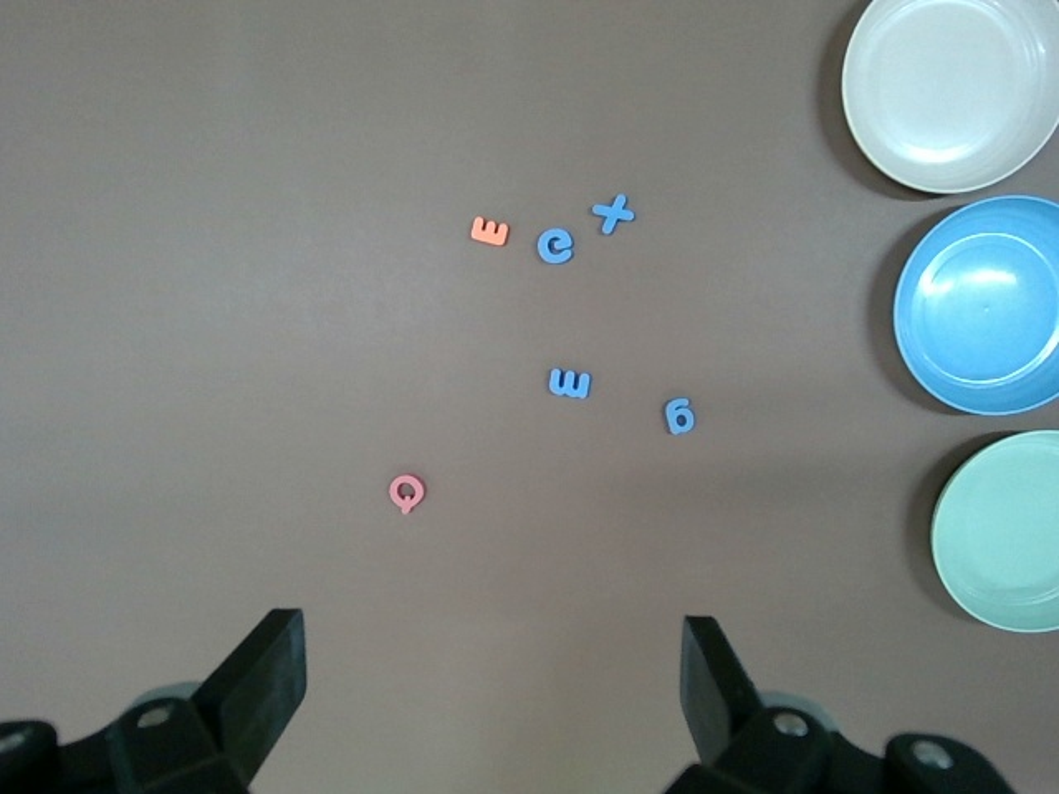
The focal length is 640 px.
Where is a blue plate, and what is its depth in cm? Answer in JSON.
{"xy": [977, 305], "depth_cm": 60.0}
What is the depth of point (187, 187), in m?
0.603
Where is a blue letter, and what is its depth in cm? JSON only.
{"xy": [553, 243], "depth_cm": 60.1}
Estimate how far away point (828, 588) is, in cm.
63.9
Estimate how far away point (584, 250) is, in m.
0.604
